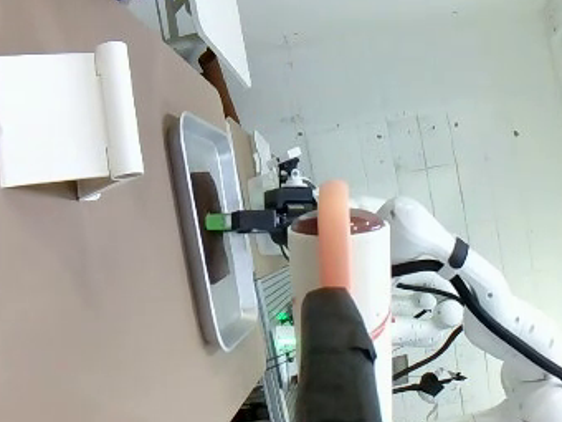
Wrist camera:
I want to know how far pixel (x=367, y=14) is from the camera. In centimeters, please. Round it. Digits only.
370

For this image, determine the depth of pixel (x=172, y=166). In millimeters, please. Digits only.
836

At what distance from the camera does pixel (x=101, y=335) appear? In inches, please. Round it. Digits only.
21

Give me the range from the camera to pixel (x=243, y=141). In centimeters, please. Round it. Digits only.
238

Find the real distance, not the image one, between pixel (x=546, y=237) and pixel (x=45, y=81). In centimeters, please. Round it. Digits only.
373

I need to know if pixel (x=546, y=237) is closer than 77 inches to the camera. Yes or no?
no

